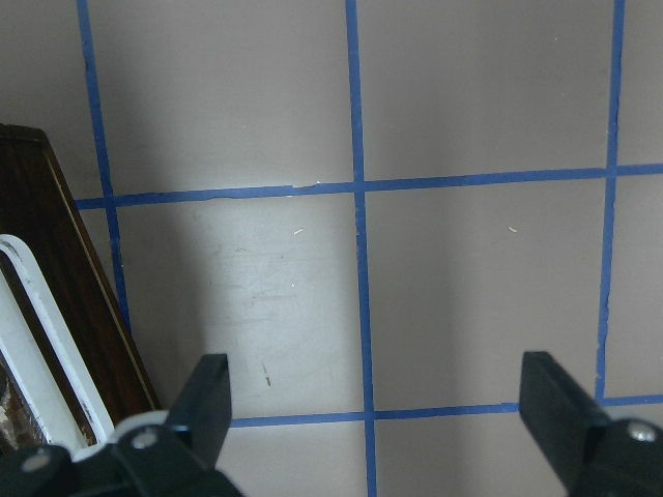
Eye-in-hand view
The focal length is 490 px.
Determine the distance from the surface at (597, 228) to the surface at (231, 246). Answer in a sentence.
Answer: The distance of the surface at (597, 228) from the surface at (231, 246) is about 13.8 in.
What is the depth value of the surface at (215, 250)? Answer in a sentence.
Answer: From the viewpoint of this photo, the surface at (215, 250) is 18.2 in away.
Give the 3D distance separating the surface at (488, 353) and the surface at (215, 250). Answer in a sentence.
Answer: Taking depth into account, the surface at (488, 353) and the surface at (215, 250) are 11.3 in apart.
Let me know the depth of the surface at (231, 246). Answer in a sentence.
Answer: In camera coordinates, the surface at (231, 246) has a depth of 18.2 in.
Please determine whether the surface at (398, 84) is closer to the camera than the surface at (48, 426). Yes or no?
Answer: no
